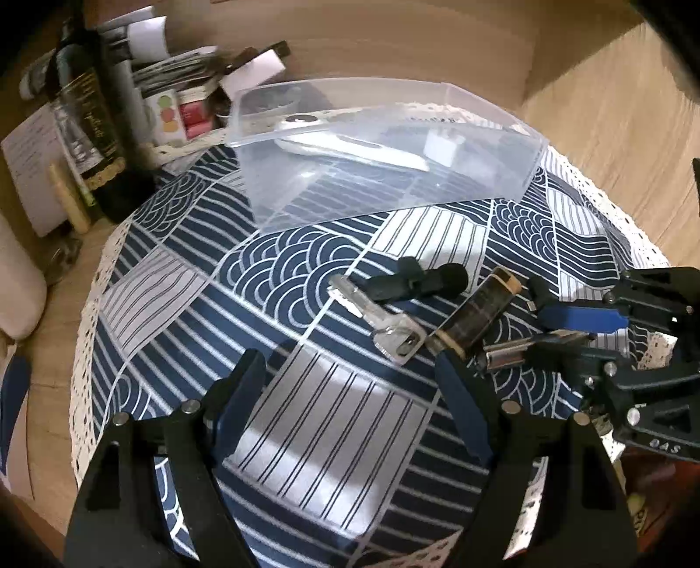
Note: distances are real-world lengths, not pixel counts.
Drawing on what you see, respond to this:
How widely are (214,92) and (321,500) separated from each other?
359 mm

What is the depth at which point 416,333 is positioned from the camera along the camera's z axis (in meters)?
0.133

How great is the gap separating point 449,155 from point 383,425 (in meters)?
0.172

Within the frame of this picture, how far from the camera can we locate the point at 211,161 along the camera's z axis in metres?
0.224

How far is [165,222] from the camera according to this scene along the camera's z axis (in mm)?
183

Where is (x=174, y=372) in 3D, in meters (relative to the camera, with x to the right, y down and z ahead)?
(-0.092, 0.047, 0.113)

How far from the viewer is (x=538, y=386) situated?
0.118 metres

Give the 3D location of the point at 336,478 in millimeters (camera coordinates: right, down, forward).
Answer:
(-6, 85, 93)

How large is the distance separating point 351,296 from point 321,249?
4.2 cm

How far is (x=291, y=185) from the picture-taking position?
14.9cm

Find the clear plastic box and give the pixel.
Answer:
[389,148]

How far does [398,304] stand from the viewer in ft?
0.494

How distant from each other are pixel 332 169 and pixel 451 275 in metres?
0.094

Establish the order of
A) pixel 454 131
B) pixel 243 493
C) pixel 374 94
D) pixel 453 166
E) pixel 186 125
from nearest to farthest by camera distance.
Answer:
pixel 243 493, pixel 454 131, pixel 453 166, pixel 186 125, pixel 374 94

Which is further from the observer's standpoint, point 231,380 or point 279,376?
point 279,376

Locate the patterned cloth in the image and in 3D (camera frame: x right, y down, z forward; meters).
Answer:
(333, 420), at (-0.008, 0.063, 0.110)

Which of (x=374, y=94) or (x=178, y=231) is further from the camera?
(x=374, y=94)

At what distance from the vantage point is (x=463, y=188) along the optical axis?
0.650 feet

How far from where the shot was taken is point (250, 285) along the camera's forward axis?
5.96 inches
